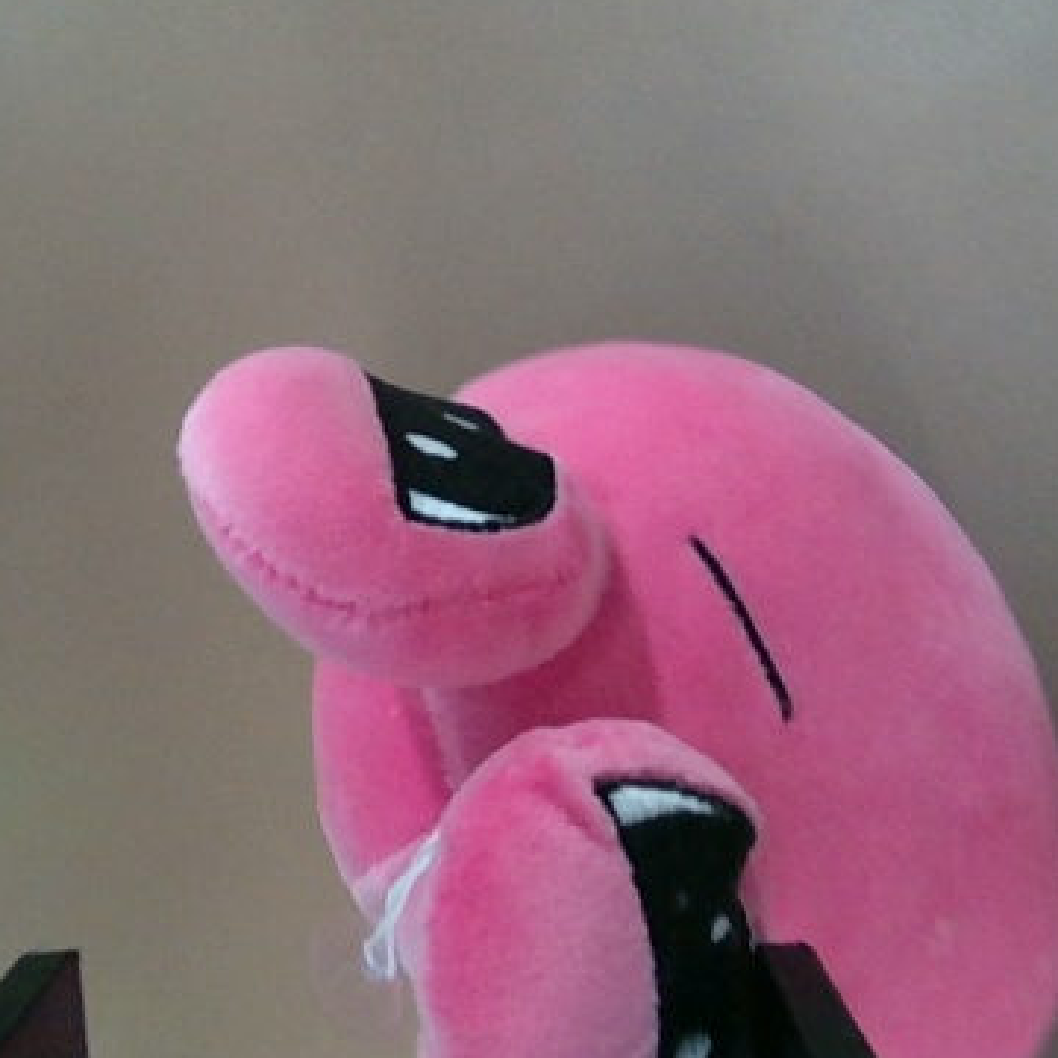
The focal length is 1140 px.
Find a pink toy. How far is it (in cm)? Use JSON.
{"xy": [680, 692], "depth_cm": 17.6}
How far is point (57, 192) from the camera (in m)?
0.519
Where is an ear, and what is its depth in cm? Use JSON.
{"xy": [407, 539], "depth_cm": 14.9}
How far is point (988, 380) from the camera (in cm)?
28.8
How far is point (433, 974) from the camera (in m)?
0.131
